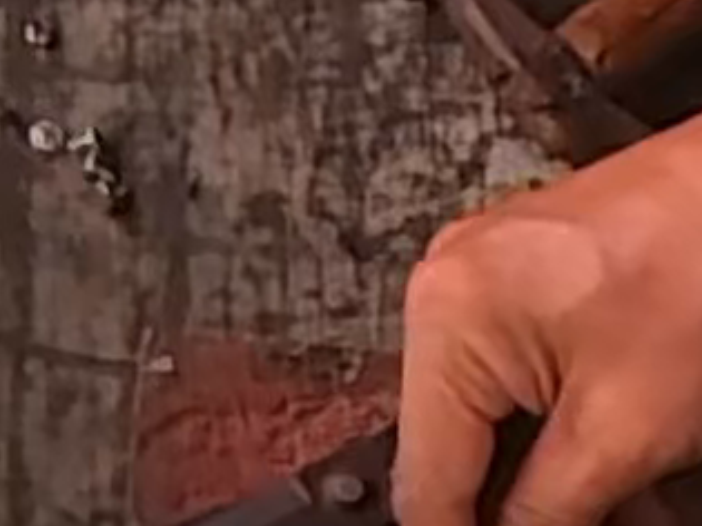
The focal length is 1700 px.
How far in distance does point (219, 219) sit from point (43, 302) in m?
0.055

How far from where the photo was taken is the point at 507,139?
49.9cm

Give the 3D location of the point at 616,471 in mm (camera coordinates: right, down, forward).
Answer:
(54, 42, 352)

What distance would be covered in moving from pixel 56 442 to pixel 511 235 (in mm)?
157

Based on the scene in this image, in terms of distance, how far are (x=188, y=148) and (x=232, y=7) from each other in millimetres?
48

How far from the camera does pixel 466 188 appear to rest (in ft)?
1.617

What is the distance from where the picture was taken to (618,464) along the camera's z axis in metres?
0.350

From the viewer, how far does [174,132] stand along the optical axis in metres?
0.489

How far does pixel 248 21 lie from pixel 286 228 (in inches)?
2.64

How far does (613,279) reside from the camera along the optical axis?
339mm

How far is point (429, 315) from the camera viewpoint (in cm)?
35.1

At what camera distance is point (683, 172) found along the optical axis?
13.55 inches

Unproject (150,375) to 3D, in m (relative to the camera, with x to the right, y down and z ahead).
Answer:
(-0.052, 0.029, 0.437)

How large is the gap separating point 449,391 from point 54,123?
0.181 metres

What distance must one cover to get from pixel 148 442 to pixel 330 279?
76mm

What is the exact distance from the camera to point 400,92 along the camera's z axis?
1.644 feet

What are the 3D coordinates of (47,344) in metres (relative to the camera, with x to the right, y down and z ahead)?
(-0.083, 0.022, 0.460)

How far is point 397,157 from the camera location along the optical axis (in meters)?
0.493
